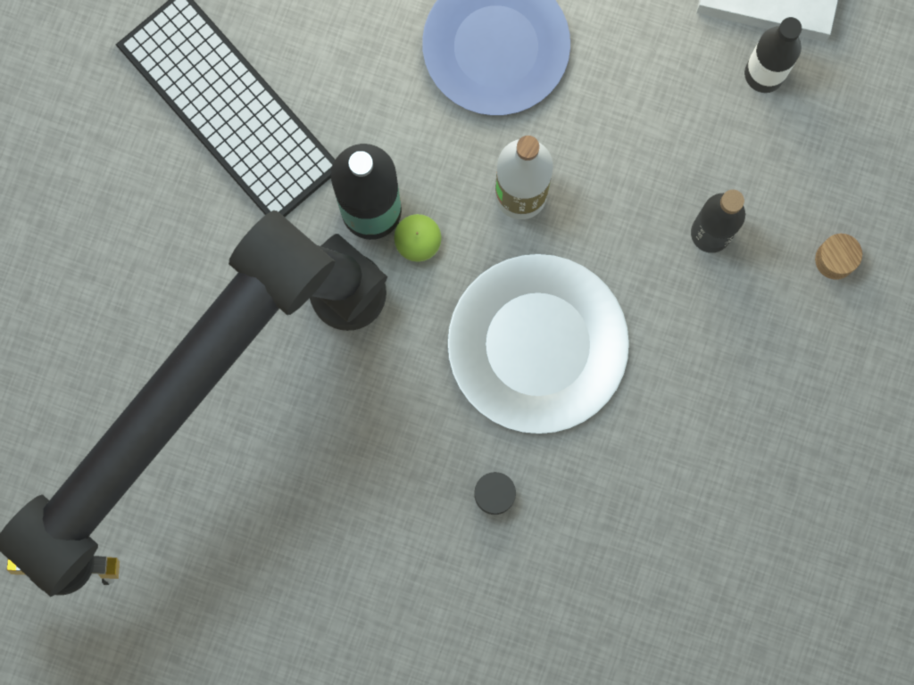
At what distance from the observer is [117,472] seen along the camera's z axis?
2329 millimetres

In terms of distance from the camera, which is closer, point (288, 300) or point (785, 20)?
point (288, 300)

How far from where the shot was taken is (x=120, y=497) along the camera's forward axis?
235.7 cm

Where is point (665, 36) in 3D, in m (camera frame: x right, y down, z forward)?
(0.307, -0.452, 2.907)

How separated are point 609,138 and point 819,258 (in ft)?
1.152

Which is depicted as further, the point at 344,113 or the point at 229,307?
the point at 344,113

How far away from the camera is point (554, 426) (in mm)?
2817

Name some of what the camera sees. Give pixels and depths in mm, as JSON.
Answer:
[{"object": "plate", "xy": [496, 52], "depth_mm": 2900}, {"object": "bottle", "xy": [774, 56], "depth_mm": 2741}]

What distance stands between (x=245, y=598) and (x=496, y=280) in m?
0.580

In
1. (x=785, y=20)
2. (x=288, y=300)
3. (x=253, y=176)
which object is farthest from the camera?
(x=253, y=176)

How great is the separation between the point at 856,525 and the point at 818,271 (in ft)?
1.214

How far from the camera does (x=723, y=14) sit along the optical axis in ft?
9.479

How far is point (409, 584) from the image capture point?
9.194ft

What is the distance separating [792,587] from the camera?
9.190 feet

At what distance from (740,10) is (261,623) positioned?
1.120 m

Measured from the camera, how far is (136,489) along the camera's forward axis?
282.1cm

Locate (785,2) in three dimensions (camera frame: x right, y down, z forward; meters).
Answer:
(0.478, -0.495, 2.871)

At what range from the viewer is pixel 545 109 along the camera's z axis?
113.90 inches
